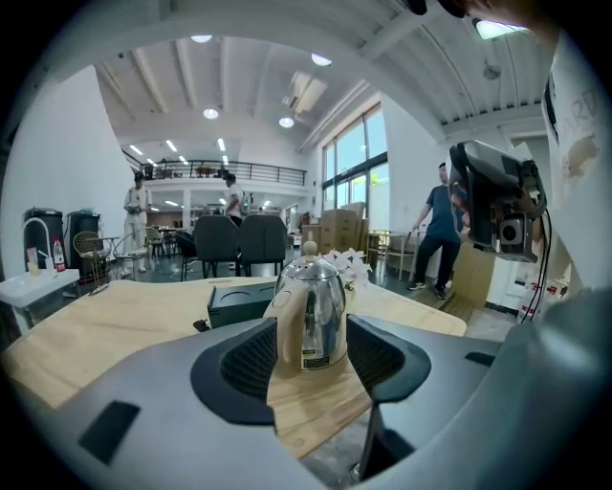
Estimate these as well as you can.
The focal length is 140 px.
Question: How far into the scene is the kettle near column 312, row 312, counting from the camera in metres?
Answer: ~0.19 m

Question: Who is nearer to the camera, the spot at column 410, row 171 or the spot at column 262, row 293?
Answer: the spot at column 262, row 293

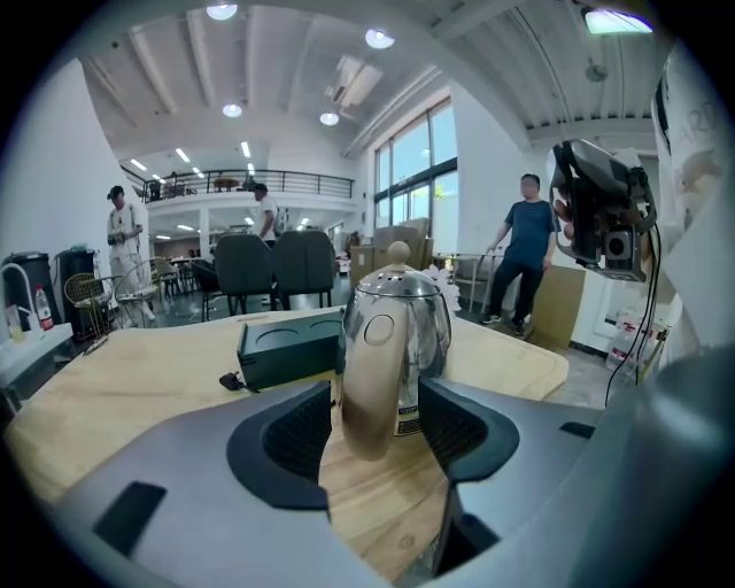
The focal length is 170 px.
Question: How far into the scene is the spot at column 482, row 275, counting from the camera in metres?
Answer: ~2.33 m

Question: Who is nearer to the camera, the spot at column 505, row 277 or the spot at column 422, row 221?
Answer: the spot at column 505, row 277

